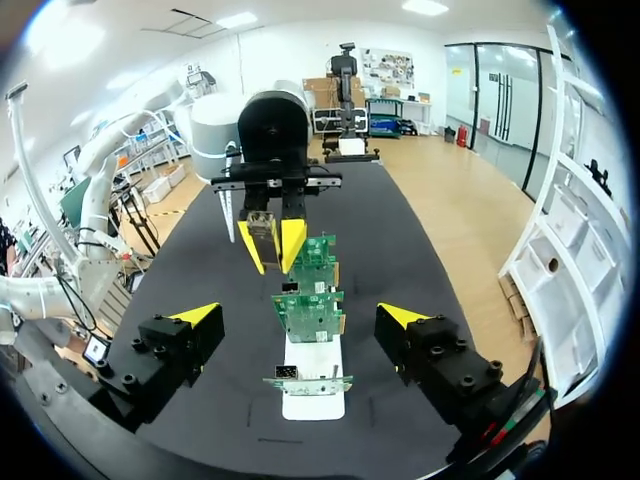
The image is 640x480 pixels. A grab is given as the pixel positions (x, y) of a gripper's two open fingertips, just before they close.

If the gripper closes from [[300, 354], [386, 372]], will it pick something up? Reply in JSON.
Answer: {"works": false, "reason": "slips"}

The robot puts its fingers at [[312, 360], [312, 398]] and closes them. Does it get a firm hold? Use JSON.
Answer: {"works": true}

